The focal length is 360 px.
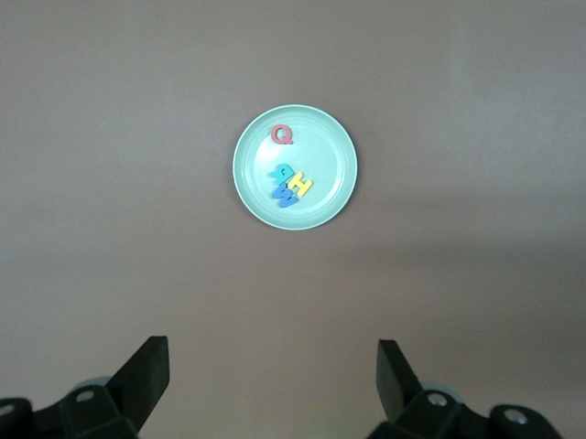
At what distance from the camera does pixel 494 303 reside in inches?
24.50

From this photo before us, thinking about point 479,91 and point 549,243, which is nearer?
point 479,91

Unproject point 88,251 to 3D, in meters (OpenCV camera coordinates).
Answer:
(-0.373, 0.050, 0.634)

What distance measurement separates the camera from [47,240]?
63.3 centimetres

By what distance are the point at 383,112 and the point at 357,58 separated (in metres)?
0.095

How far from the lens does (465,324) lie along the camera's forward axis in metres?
0.631

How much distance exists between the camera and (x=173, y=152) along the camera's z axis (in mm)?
599

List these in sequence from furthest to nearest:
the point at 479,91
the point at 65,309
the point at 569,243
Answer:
1. the point at 65,309
2. the point at 569,243
3. the point at 479,91

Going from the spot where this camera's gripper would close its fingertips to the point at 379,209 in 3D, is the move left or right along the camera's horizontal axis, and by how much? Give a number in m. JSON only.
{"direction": "right", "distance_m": 0.152}

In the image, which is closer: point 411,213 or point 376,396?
point 411,213

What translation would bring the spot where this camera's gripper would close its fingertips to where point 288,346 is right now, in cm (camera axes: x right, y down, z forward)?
(-0.3, 16.3, 48.6)

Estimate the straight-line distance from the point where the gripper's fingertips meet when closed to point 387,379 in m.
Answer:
0.055

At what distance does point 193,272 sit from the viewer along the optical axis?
24.93 inches

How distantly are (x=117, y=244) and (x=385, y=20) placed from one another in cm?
58.6

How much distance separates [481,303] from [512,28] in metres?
0.450

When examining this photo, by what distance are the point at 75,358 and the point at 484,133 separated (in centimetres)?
83.7

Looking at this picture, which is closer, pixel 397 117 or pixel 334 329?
pixel 397 117

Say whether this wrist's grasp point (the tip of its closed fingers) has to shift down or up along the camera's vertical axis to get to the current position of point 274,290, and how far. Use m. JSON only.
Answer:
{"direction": "down", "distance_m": 0.057}

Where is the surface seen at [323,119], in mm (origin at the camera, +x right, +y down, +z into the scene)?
(44, -165, 562)

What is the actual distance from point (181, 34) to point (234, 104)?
139mm

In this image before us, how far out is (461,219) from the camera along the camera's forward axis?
0.599m

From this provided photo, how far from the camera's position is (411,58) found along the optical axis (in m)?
0.559

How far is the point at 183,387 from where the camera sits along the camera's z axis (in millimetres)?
672

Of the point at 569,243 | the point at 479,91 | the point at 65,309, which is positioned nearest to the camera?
the point at 479,91

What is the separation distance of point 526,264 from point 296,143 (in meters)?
0.447

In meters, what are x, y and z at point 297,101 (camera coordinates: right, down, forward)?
(0.002, -0.198, 0.577)

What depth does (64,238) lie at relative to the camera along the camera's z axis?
0.632 metres
